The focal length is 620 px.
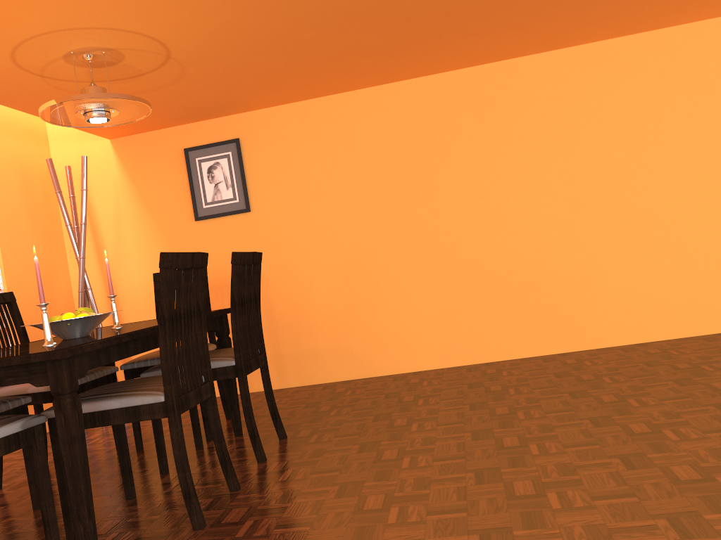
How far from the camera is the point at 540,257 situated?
359cm

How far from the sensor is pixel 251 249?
3.85 metres

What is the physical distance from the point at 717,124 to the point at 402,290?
196 centimetres

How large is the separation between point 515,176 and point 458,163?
0.33 m

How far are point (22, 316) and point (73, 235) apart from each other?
1.78 ft

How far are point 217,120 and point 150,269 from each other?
103 centimetres

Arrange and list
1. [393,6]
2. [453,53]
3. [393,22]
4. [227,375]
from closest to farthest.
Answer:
[227,375] < [393,6] < [393,22] < [453,53]

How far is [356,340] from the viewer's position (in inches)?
148

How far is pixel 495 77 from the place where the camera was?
11.8ft

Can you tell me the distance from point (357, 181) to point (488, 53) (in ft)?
3.37

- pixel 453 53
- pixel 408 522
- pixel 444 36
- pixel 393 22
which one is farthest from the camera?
pixel 453 53

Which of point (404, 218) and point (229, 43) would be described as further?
point (404, 218)

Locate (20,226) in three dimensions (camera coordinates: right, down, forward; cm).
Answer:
(-199, -26, 365)

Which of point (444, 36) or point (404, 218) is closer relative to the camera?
point (444, 36)

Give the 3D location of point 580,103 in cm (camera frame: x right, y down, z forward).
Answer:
(124, -94, 353)

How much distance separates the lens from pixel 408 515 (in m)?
1.65

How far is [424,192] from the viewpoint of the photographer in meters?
3.68

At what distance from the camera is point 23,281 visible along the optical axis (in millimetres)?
3606

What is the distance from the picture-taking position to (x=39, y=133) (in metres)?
3.96

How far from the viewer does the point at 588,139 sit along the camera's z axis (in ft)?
11.6

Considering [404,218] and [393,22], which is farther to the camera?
[404,218]

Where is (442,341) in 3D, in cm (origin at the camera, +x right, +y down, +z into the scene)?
(48, 42, 369)

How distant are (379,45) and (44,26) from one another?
1.46m
